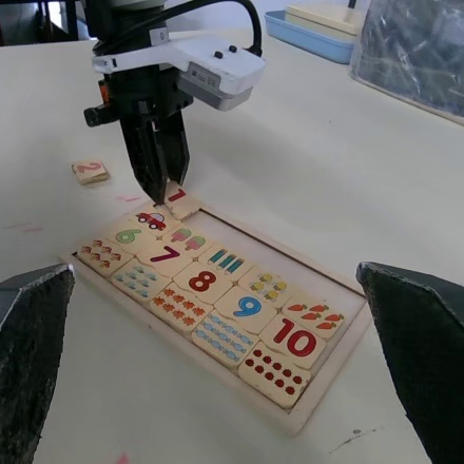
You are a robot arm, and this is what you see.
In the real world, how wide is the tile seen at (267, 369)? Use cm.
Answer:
3.6 cm, roughly.
